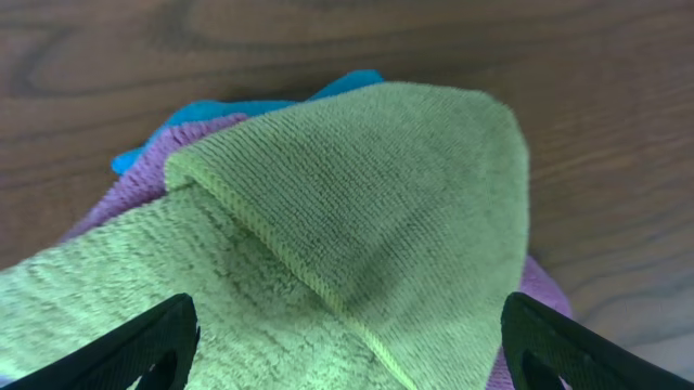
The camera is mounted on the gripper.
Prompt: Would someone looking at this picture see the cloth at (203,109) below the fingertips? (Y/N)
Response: N.

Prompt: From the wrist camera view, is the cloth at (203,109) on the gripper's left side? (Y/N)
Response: Y.

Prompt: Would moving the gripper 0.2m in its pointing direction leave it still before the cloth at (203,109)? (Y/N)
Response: N.

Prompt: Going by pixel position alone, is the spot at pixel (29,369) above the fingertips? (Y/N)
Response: N.

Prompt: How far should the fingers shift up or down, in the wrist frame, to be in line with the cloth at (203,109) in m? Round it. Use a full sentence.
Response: From the hand camera's perspective, the cloth at (203,109) is offset from the gripper centerline by 0.04m up.

